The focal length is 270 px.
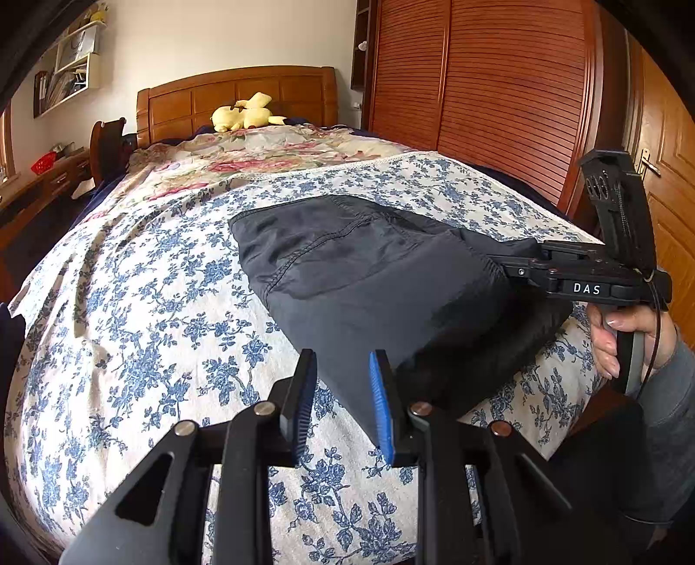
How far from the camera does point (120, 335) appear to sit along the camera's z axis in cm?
24.6

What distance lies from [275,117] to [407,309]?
167.1cm

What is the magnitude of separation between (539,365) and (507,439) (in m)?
0.230

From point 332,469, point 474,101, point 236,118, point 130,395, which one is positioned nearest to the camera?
point 332,469

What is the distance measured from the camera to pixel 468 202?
0.604m

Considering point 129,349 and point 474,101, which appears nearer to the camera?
point 129,349

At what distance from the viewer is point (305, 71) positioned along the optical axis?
4.714 feet

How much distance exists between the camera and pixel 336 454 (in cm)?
16.8

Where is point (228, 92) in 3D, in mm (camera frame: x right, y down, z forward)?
(-783, -1312, 1298)

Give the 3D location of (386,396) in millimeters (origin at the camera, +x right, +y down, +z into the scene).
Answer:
(14, 38, 88)

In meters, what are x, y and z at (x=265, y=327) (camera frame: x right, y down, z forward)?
(-0.087, 0.041, 0.278)

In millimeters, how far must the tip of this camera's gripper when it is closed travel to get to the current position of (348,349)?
50

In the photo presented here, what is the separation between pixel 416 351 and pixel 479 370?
0.069 meters

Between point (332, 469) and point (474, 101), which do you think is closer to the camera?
point (332, 469)

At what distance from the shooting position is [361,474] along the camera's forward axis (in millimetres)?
157

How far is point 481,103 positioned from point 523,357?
3.362 ft

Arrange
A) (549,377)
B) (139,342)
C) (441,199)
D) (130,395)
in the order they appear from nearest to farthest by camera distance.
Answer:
1. (130,395)
2. (549,377)
3. (139,342)
4. (441,199)

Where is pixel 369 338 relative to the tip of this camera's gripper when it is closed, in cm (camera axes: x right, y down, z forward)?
(1.6, -0.2, 4.5)

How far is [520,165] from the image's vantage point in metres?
0.718

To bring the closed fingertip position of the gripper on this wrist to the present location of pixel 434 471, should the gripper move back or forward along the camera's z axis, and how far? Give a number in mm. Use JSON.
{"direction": "back", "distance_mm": 77}

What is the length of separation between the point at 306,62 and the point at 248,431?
2197 mm

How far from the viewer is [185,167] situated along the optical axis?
0.907 meters

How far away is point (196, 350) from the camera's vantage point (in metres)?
0.244

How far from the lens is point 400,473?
0.518ft

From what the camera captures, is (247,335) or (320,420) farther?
(247,335)

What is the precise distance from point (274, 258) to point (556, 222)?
66.2 centimetres

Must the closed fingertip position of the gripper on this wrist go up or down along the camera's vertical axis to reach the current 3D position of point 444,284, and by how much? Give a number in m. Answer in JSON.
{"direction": "up", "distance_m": 0.038}
